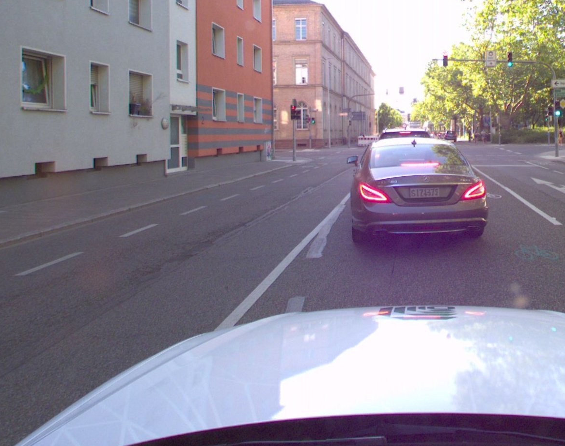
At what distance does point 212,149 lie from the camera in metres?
20.8

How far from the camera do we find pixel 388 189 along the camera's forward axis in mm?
5658

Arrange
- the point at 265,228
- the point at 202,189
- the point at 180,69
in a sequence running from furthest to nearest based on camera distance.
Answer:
1. the point at 180,69
2. the point at 202,189
3. the point at 265,228

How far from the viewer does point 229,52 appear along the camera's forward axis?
71.8 ft

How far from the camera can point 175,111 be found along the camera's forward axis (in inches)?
705

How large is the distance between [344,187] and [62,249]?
7.09 metres

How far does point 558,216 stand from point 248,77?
767 inches

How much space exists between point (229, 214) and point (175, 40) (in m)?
10.2

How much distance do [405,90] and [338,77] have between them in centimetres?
1024

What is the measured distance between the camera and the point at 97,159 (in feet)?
48.0

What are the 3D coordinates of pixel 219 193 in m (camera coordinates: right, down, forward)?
(-1.58, -0.85, 13.75)

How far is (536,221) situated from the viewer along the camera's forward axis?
7.06m

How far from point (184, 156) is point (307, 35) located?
28.4m

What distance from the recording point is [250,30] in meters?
24.2

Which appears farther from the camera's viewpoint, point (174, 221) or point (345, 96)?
point (345, 96)

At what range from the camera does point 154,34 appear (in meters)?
16.1

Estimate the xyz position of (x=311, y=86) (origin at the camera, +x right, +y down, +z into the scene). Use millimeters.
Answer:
(2654, -12553, 43901)

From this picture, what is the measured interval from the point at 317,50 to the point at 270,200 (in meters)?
35.1

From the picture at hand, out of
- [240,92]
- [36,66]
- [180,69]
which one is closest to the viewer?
[36,66]

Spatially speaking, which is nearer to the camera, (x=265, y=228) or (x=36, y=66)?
(x=265, y=228)

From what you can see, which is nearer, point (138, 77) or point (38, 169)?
point (38, 169)

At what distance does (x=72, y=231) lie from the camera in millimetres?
9516

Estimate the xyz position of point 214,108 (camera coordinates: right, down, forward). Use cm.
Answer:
(-286, -500, 2177)
